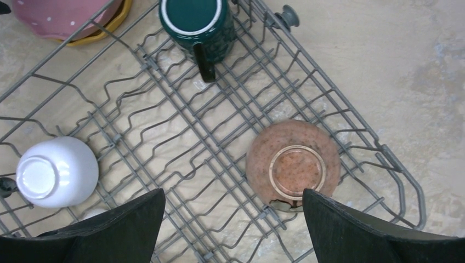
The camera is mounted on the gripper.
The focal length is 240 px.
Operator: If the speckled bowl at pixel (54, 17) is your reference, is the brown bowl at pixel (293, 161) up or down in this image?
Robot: Down.
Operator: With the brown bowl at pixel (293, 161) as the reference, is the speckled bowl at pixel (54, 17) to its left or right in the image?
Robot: Left.
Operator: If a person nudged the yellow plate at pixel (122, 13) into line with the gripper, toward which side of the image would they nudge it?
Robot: Right.
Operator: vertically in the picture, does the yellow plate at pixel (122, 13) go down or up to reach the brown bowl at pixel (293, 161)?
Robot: Down.
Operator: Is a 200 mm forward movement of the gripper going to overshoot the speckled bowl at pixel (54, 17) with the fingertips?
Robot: No.
